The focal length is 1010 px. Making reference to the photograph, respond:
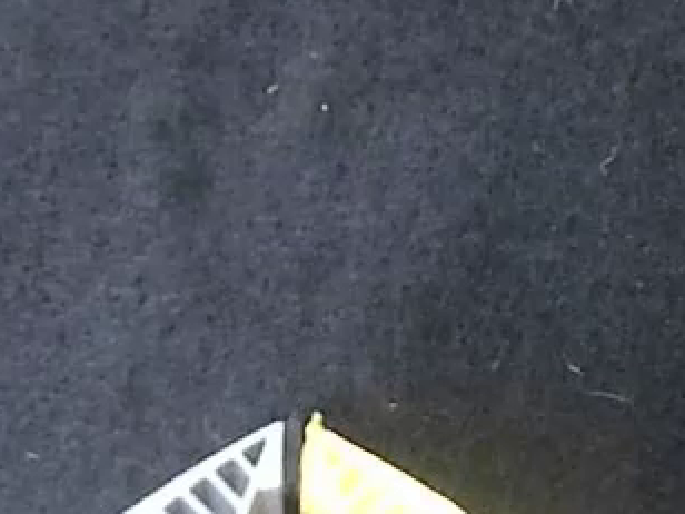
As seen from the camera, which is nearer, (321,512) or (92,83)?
(321,512)

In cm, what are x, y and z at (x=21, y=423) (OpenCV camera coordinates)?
(-4.4, 2.3, 13.7)

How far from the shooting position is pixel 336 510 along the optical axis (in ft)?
0.35

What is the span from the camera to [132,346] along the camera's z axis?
13.8cm

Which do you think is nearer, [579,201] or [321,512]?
[321,512]

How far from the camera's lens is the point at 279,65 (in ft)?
0.47

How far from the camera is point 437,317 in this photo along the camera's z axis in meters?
0.14

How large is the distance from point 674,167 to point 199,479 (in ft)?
0.26

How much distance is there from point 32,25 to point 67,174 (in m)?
0.02

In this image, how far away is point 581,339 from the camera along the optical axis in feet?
0.45

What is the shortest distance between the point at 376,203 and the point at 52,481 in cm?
5.8

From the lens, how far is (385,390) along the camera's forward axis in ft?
0.45

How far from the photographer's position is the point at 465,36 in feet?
0.47

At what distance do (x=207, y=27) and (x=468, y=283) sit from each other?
51 mm

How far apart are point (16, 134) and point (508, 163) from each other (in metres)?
0.07

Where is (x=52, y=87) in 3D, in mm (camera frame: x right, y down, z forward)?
(-40, -23, 142)

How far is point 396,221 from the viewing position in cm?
14.0

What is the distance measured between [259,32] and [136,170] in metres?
0.03

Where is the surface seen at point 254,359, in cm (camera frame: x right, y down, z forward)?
(-1.2, 1.4, 13.8)

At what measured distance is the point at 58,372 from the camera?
5.42 inches

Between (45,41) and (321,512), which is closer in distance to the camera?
(321,512)
